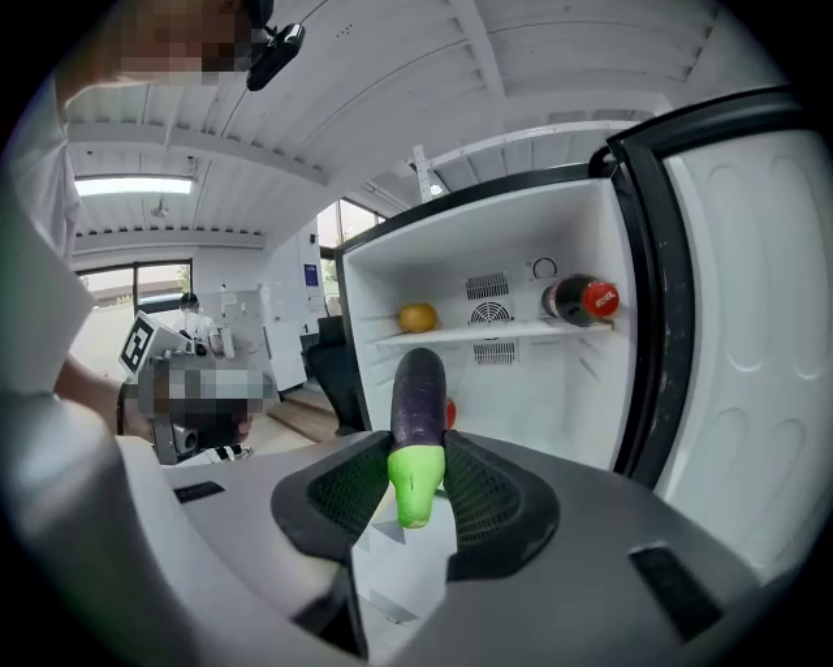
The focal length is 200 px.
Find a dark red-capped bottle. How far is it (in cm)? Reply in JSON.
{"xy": [579, 297], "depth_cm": 16.1}
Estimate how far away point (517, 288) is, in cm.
36.8
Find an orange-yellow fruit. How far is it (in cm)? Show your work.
Position in the image: (419, 315)
Opposite edges: (397, 317), (436, 317)
Apparent span = 436 - 397 = 39 px
Physical span ≈ 7.7 cm
Depth = focal length * physical span / apparent span = 200 * 7.7 / 39 = 39.5 cm
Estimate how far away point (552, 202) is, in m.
0.18
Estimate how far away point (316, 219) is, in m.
3.66
